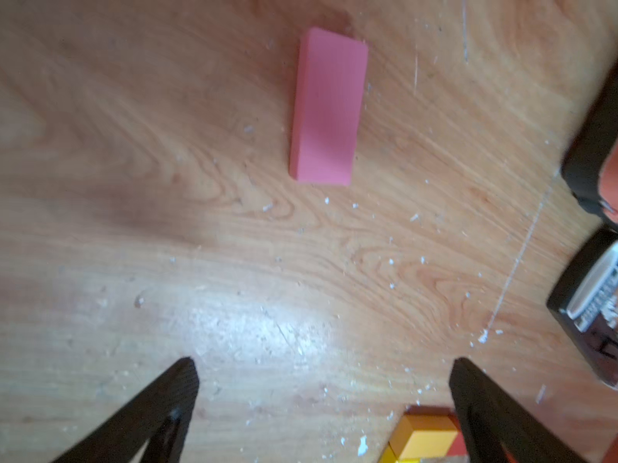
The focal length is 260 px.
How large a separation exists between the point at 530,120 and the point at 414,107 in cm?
10.2

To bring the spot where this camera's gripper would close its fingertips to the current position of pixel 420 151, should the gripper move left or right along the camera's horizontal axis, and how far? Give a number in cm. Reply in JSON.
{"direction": "right", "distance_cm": 6.4}

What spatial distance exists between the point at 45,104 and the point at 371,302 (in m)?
0.184

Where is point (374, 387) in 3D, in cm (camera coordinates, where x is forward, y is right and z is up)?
(20.5, 5.2, -11.5)

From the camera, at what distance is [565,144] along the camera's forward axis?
194 mm

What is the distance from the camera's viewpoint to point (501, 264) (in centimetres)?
21.2

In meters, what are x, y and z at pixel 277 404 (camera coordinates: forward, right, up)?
(0.177, -0.020, -0.108)

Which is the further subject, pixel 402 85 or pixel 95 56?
pixel 402 85

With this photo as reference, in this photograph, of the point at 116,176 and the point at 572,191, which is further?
the point at 572,191

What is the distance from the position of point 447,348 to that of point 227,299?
0.190 m

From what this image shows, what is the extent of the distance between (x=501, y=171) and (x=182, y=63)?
206mm

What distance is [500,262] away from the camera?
0.690 feet

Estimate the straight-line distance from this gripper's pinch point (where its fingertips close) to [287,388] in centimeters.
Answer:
9.5

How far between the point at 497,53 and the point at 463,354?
0.733 ft

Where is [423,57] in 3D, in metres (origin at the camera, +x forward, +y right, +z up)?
(0.138, 0.064, 0.090)

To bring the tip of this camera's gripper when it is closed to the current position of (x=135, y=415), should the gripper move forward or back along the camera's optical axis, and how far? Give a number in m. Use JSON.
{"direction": "back", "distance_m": 0.023}

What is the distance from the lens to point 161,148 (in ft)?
0.374

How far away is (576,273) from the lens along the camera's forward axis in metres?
0.240

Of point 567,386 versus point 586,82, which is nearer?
point 586,82

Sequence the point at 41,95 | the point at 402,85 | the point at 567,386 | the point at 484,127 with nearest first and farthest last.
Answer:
the point at 41,95
the point at 402,85
the point at 484,127
the point at 567,386

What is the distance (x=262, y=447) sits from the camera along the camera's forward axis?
0.185 metres

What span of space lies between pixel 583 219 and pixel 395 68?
24.5cm

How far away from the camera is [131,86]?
105mm

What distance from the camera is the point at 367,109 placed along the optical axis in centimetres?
13.7

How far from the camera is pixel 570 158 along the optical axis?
0.194 meters

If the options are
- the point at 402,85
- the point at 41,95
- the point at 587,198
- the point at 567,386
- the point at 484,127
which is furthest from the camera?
the point at 567,386

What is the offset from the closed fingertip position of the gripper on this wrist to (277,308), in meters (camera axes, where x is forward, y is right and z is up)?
(0.059, -0.023, 0.005)
